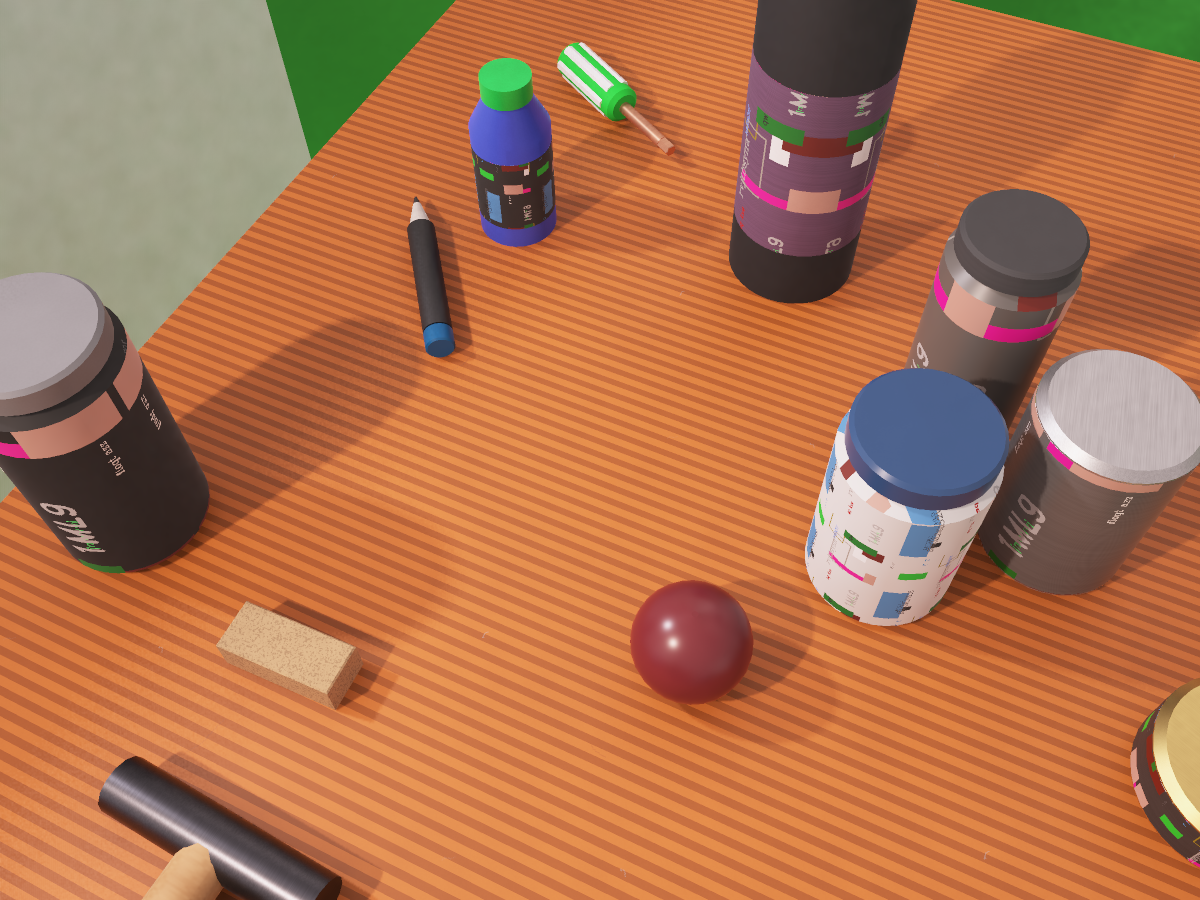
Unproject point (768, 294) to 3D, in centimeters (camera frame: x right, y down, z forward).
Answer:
(10.1, -9.3, 67.5)

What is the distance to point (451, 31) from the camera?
2.732 feet

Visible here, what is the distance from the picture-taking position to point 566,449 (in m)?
0.617

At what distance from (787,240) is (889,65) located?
0.381ft

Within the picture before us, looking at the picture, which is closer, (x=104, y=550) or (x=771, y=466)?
(x=104, y=550)

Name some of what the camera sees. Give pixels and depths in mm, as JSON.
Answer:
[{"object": "box", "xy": [290, 655], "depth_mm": 527}, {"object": "bottle", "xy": [512, 156], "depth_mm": 647}]

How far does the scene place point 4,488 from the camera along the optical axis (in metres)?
1.088

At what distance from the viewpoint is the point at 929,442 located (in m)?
0.469

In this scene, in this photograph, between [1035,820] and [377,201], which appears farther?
[377,201]

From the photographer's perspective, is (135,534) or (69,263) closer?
(135,534)

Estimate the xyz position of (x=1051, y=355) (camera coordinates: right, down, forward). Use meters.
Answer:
(0.261, -0.055, 0.651)

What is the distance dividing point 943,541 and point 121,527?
1.250 feet

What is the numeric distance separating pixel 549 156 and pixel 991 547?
0.334 meters

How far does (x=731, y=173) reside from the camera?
742mm

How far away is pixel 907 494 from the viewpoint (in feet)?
1.511

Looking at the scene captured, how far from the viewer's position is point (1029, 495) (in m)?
0.519

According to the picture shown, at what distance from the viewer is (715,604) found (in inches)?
19.78

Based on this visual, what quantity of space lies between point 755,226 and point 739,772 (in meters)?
0.304
